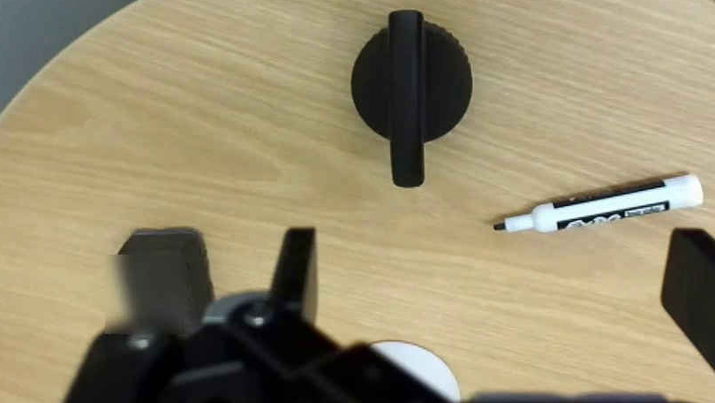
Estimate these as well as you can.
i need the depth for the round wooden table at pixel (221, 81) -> approx. 0.392 m
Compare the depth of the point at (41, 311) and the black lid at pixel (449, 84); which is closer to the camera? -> the black lid at pixel (449, 84)
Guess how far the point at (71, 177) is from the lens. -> approx. 0.432 m
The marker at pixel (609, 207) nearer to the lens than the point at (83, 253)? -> yes
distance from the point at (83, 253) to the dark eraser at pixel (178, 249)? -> approx. 0.088 m
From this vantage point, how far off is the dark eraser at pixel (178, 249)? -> approx. 0.413 m
